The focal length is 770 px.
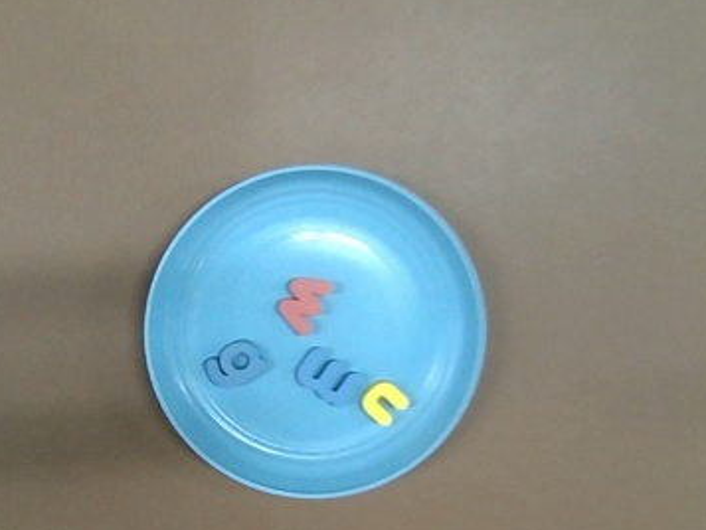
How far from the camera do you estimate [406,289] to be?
461mm

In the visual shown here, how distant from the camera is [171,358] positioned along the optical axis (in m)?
0.45

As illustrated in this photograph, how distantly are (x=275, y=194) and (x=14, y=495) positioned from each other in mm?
252

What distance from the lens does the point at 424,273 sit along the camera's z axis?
45.8 cm

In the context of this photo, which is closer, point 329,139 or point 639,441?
point 329,139

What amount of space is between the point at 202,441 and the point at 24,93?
22.8cm

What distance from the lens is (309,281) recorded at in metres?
0.46

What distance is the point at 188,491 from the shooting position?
47.1cm

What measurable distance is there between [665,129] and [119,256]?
1.097 feet

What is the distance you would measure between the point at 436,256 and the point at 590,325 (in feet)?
0.36

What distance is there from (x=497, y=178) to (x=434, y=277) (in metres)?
0.07

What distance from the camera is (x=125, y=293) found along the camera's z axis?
1.493ft

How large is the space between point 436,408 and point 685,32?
26.5 cm

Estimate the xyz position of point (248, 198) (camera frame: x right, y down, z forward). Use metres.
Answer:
(-0.060, -0.037, 0.441)

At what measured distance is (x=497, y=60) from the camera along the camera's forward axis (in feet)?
1.51

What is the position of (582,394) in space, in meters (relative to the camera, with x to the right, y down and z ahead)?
(0.144, 0.082, 0.486)

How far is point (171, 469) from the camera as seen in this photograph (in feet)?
1.54

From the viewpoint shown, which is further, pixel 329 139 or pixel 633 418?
pixel 633 418

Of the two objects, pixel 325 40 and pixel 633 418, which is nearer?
pixel 325 40

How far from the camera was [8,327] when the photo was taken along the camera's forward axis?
0.45m

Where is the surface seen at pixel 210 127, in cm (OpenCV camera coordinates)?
(-8.3, -8.0, 44.9)
